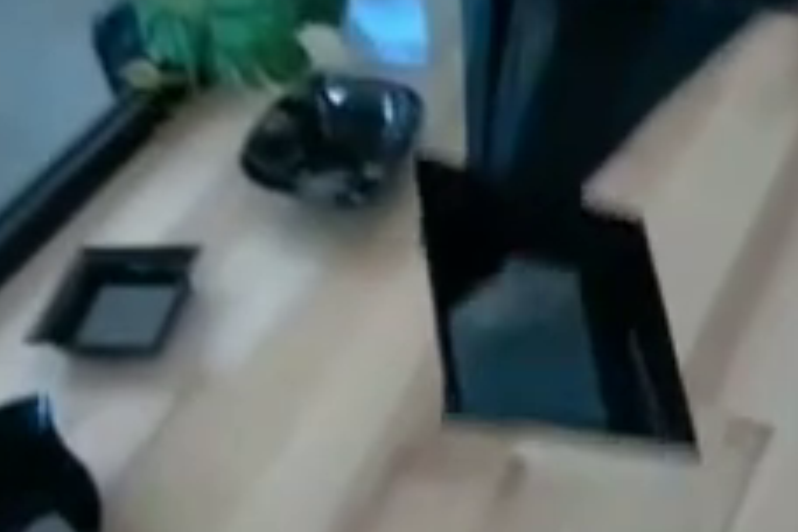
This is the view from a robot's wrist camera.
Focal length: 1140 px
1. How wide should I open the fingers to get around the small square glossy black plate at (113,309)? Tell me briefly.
My estimate is 0.059 m.
